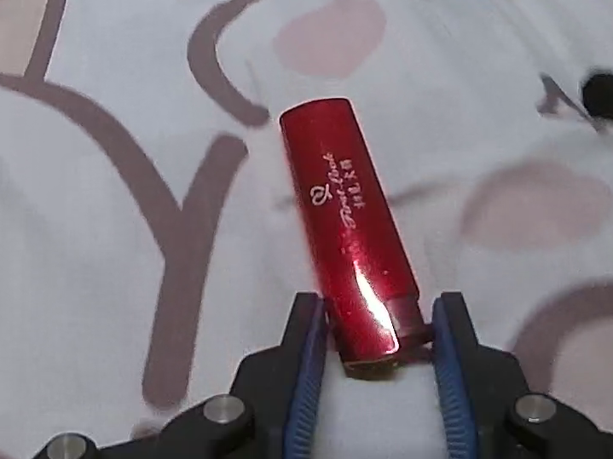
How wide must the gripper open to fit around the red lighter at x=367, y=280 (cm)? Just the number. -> 2.1
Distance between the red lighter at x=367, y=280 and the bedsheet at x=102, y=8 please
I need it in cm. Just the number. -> 18.1
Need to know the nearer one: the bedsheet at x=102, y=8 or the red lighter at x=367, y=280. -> red lighter
